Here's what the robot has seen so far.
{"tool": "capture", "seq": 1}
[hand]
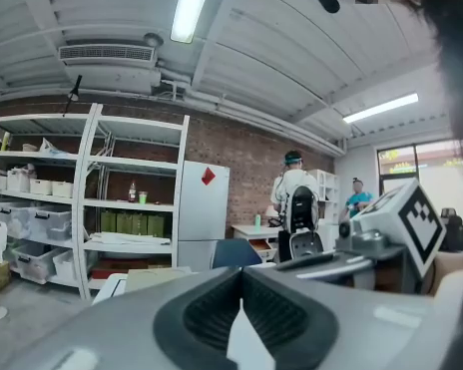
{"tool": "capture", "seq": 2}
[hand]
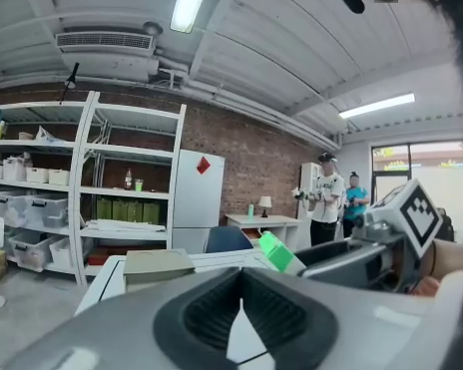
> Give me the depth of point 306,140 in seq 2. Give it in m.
Close to 3.31 m.
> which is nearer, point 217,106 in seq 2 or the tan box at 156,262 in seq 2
The tan box at 156,262 in seq 2.
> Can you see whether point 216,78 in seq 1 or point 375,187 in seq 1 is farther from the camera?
Looks like point 375,187 in seq 1.
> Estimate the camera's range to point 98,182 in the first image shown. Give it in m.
It's 1.56 m away.
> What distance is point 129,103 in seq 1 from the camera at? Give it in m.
Looks like 1.84 m.
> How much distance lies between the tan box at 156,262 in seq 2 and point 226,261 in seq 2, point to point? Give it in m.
That's roughly 0.31 m.
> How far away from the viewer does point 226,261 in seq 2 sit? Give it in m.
About 0.64 m.
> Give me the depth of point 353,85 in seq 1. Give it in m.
It's roughly 1.57 m from the lens.
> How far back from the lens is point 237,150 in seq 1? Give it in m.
It's roughly 2.48 m from the lens.
